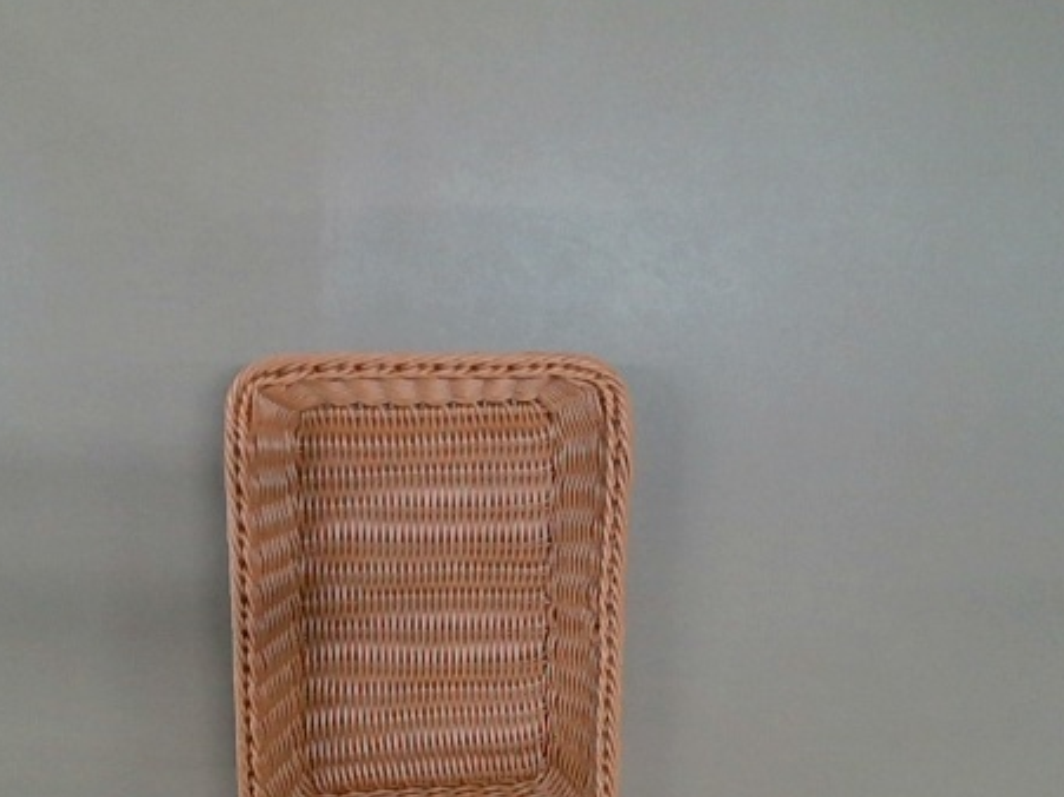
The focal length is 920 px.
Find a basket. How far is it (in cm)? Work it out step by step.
Pixel: (430, 503)
Endpoints: (234, 616), (621, 616)
Apparent size = 621 - 234 = 387 px
Physical size ≈ 24.2 cm
Distance = focal length * physical size / apparent size = 920 * 24.2 / 387 = 57.5 cm
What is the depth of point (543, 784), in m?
0.646
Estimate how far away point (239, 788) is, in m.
0.589
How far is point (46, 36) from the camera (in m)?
0.564
